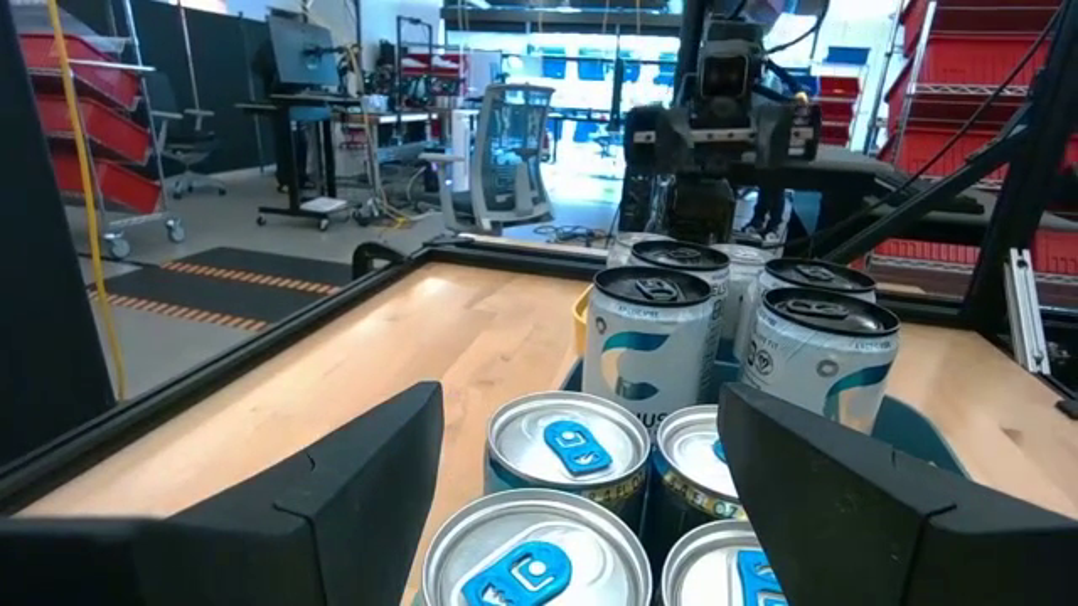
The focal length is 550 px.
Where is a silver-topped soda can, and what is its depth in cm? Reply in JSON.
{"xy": [566, 440], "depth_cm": 16.8}
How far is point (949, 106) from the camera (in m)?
1.738
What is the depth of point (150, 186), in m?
3.642
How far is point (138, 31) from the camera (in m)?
3.689
